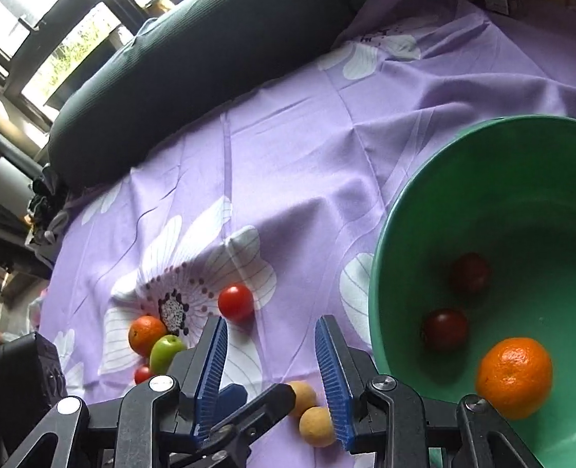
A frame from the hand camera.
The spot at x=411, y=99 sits 11.7in from the camera.
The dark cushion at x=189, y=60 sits 19.3in from the camera.
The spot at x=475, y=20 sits 11.6in from the camera.
